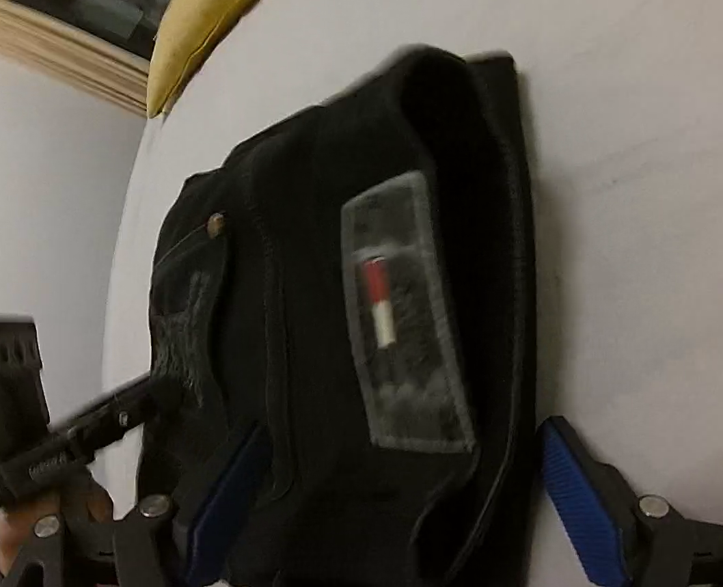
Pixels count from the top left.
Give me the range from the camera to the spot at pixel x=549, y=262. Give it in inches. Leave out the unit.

5.3

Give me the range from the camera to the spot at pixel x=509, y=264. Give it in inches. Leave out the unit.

4.5

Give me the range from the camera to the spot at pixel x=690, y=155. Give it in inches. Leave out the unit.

4.2

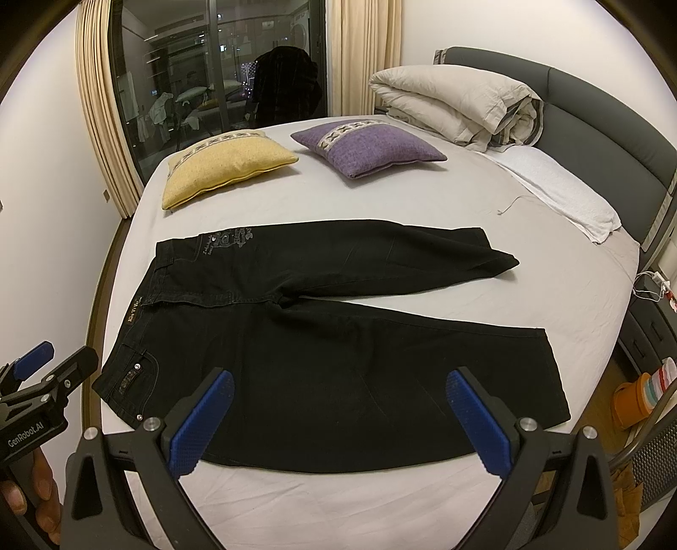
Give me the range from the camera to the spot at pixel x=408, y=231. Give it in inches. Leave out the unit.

19.6

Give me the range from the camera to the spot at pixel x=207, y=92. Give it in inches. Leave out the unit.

79.8

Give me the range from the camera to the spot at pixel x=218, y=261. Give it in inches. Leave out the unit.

18.3

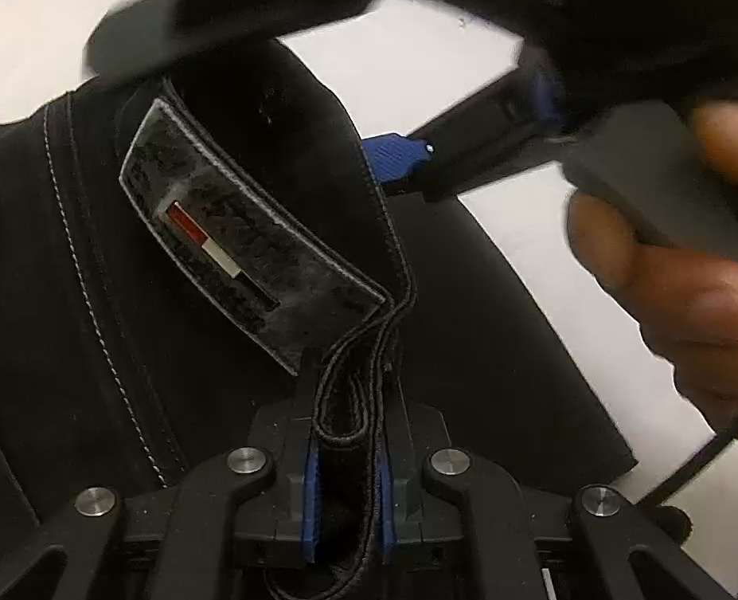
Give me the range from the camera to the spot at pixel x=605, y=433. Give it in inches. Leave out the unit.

9.3

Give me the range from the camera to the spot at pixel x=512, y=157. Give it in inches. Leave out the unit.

6.0

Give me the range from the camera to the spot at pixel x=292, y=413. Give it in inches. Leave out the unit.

3.8

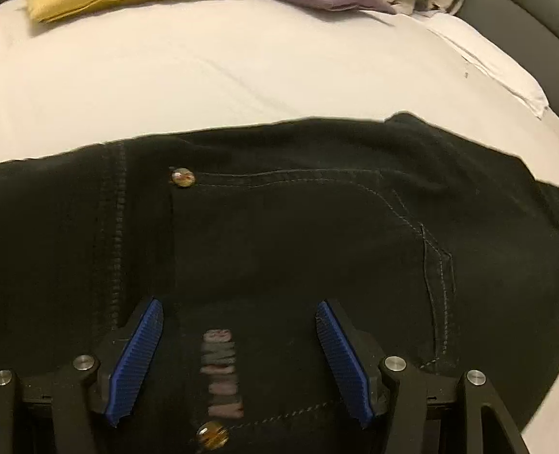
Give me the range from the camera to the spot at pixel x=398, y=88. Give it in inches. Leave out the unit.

14.1

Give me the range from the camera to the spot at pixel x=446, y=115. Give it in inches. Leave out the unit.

14.0

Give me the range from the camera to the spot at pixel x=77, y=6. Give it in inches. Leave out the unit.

11.0

